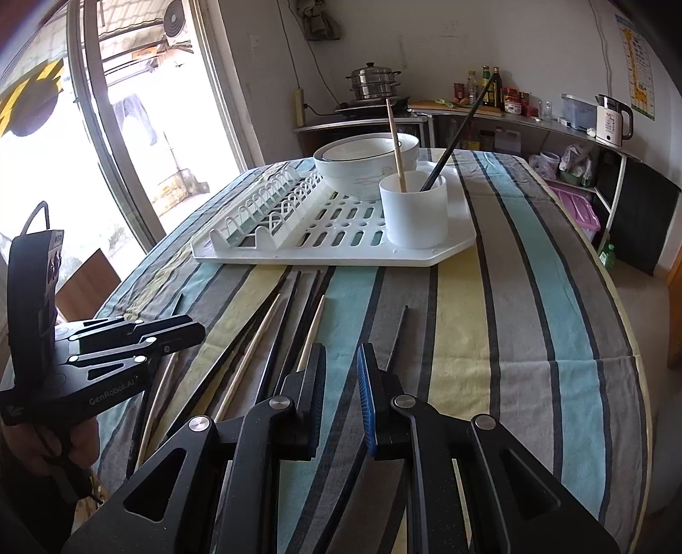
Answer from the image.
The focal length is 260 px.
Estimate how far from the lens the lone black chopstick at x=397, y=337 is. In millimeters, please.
196 mm

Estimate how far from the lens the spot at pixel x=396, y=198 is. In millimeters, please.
224 mm

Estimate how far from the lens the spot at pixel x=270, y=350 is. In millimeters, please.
211 mm

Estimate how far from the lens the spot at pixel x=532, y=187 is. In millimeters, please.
333 mm

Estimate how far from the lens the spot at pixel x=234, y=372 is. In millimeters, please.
200 mm

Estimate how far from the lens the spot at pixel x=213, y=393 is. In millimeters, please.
187 mm

